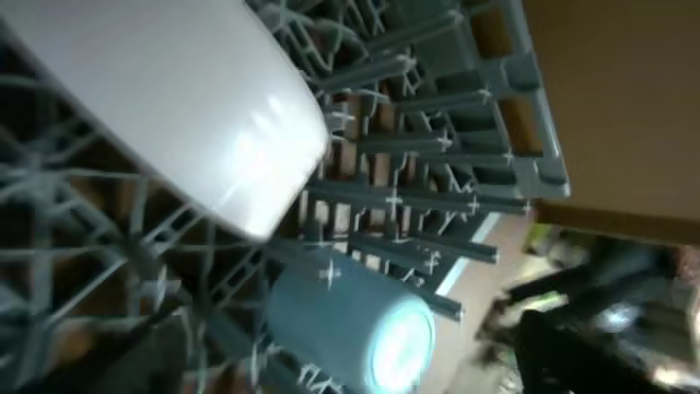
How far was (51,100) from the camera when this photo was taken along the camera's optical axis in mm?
165

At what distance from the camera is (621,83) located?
1.053ft

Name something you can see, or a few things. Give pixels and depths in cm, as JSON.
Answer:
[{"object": "light-blue cup", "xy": [343, 317], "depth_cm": 18.4}]

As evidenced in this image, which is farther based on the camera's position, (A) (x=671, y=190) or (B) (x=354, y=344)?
(A) (x=671, y=190)

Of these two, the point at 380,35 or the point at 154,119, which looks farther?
the point at 380,35

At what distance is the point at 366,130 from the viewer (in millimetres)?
286

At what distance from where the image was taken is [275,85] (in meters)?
0.111

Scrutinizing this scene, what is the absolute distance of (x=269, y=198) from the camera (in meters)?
0.127

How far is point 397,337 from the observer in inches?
7.18

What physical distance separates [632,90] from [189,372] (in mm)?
422

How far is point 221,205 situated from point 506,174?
295 millimetres

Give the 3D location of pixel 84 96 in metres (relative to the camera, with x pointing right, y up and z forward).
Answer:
(-0.063, 0.024, 0.085)

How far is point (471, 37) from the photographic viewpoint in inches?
10.38

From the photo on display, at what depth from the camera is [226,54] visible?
100mm

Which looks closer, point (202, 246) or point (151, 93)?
point (151, 93)

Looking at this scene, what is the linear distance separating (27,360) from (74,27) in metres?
0.169

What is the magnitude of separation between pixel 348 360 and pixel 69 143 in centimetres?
17.2

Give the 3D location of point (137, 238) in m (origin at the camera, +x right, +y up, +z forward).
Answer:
(-0.112, -0.022, 0.189)
